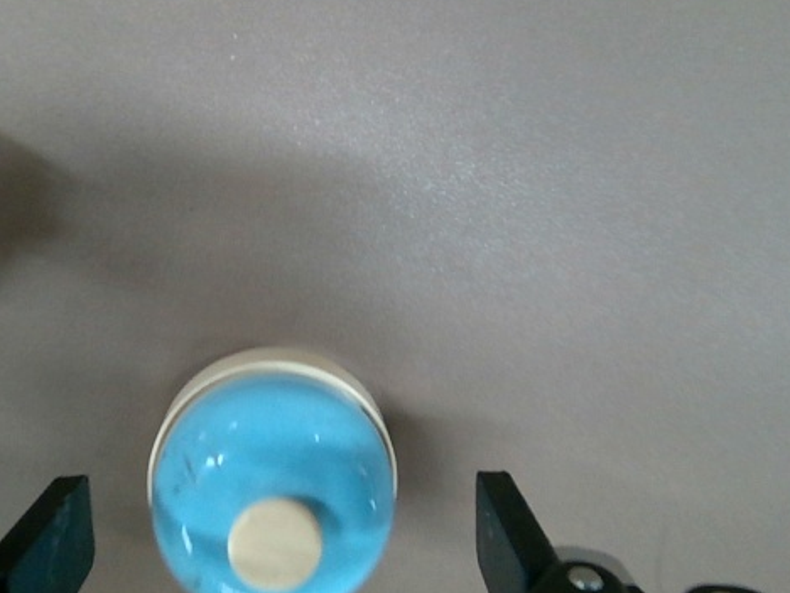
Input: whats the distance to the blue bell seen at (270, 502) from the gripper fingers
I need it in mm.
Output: The fingertips are 28 mm from the blue bell seen at (270, 502).
